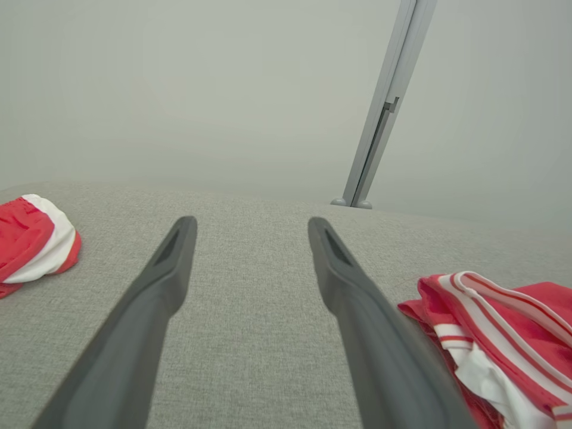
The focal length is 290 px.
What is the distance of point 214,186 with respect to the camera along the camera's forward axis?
72.7 cm

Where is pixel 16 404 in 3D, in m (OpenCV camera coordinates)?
(-0.162, 0.115, 0.156)

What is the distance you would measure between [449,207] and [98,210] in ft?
2.665

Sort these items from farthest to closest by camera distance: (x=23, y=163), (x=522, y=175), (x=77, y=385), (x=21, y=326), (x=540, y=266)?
(x=522, y=175) → (x=23, y=163) → (x=540, y=266) → (x=21, y=326) → (x=77, y=385)

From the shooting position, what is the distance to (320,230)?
0.320ft

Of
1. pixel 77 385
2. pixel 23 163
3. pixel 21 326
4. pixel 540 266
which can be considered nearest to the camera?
pixel 77 385

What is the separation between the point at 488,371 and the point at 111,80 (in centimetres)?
74.8

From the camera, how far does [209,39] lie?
561 mm

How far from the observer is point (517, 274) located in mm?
360

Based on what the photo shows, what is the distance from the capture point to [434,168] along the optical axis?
745mm

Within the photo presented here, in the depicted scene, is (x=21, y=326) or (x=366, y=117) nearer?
(x=21, y=326)

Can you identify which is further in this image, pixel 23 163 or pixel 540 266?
pixel 23 163

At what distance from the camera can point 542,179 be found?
30.48 inches

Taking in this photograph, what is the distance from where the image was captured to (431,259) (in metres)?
0.358

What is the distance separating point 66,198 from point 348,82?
22.19 inches

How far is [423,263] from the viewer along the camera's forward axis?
34.5 centimetres

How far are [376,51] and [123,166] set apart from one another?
632 millimetres

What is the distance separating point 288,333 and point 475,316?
0.442 ft

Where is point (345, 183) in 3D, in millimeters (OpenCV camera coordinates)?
(148, -79, 748)

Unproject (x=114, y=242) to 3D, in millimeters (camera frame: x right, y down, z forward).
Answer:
(-178, 29, 288)

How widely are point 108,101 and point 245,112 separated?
30.8 centimetres

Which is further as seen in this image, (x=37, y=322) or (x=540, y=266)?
(x=540, y=266)

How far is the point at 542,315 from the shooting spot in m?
0.210
